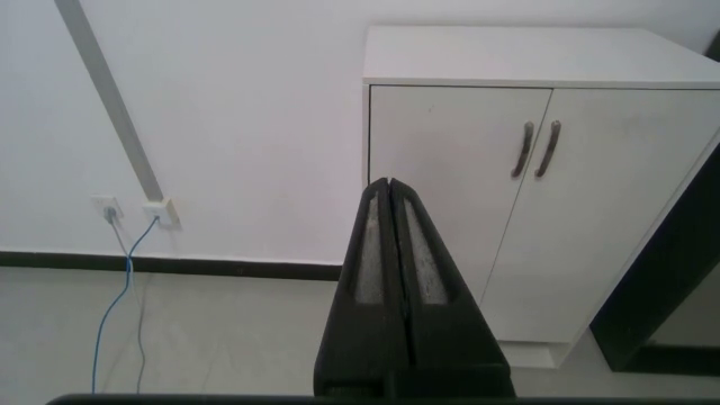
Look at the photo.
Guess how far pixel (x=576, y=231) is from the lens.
72.0 cm, roughly.
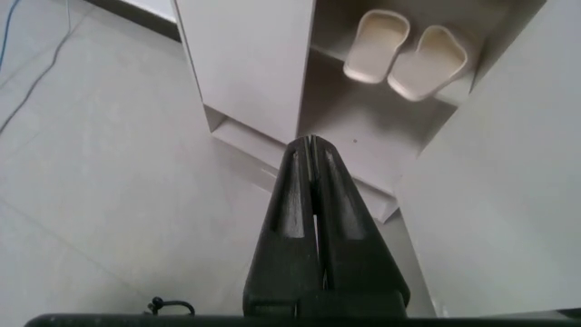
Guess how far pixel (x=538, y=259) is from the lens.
32.8 cm, roughly.
